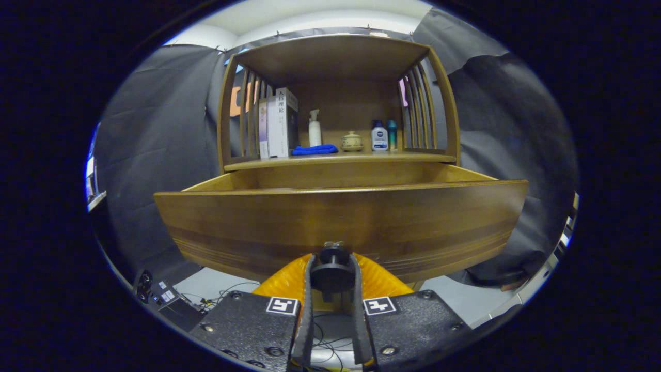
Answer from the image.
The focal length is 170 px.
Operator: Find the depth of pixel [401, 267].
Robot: 0.161 m
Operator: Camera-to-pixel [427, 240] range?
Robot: 0.153 m
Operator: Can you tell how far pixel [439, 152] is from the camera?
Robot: 0.357 m
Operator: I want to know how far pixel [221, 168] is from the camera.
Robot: 0.318 m
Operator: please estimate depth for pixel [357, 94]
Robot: 0.573 m
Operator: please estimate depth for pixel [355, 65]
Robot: 0.418 m
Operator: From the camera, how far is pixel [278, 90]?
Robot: 0.431 m
